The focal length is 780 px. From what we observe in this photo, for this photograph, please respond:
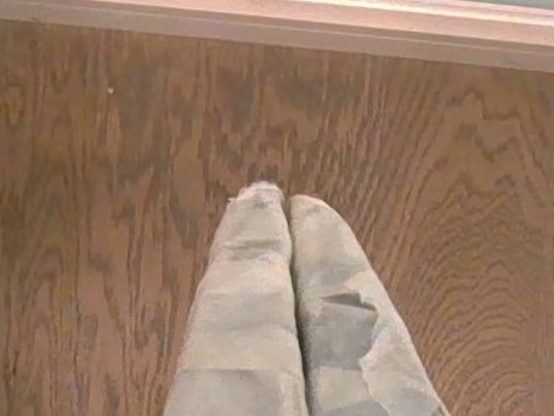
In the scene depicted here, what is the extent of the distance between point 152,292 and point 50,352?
0.09 metres

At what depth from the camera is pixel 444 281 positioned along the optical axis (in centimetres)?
62.9

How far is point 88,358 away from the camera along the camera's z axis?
592 millimetres

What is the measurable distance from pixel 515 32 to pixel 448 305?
0.21 meters

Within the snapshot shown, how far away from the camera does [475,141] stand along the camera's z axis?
64.0 cm

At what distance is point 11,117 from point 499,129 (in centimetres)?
38.8

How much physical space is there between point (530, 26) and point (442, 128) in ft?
0.33

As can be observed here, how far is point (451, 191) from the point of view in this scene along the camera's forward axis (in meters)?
0.64

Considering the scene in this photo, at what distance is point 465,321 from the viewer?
0.63 meters

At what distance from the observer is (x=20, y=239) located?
0.59 meters

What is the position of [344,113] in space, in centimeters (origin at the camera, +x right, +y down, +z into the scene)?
(5.2, -7.4, 63.0)

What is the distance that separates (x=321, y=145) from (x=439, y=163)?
9.5cm

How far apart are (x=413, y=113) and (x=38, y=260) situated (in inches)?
12.55

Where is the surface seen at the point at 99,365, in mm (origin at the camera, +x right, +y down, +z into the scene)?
(-140, 123, 592)

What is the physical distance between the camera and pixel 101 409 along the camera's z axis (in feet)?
1.93

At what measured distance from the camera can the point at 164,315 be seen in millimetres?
601

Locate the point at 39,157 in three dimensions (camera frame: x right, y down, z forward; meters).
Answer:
(-0.187, -0.039, 0.601)

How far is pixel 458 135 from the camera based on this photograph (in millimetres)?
639
